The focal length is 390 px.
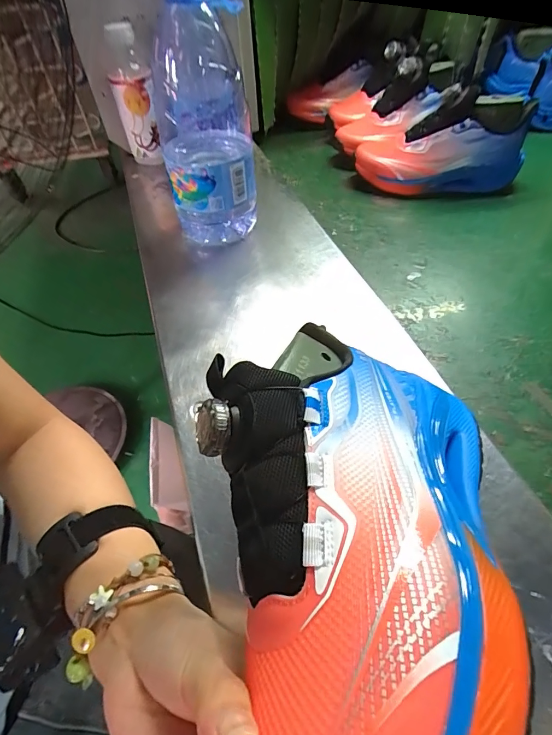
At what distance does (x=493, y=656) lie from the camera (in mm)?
120

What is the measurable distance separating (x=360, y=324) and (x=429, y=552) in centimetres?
29.4

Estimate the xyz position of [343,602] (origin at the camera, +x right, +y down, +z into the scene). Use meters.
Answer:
(0.024, 0.082, 0.135)

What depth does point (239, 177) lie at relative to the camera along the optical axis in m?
0.431

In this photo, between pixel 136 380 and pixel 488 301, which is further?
pixel 136 380

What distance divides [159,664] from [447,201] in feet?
2.095

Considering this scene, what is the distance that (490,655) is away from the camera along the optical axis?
4.73 inches

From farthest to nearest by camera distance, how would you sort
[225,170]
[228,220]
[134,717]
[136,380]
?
[136,380] → [228,220] → [225,170] → [134,717]

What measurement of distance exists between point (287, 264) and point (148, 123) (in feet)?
1.139

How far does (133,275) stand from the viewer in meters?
1.498

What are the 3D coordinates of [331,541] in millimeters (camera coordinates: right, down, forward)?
(21, 67, 149)

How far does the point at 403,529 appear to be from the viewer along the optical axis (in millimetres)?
151

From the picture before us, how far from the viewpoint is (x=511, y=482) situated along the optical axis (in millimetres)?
281

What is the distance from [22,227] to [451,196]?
6.268 feet

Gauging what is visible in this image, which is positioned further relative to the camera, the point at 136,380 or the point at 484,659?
the point at 136,380

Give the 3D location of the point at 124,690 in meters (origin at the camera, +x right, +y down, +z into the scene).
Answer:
(-0.072, 0.153, 0.183)

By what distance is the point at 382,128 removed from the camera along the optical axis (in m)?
0.619

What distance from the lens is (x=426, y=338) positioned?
1.345 feet

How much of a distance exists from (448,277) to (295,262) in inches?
7.40

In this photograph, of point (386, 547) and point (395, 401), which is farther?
point (395, 401)

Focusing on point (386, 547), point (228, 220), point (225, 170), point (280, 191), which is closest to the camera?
point (386, 547)

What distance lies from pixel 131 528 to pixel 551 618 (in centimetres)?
26.4

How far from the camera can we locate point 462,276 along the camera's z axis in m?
0.466
